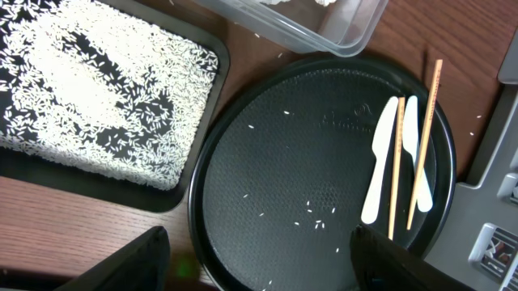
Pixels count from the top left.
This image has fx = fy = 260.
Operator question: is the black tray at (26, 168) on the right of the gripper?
no
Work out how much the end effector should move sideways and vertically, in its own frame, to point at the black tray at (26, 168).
left: 23.0 centimetres, down: 6.0 centimetres
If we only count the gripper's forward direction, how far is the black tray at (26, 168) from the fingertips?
14.8 centimetres
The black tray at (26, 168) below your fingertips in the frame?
no
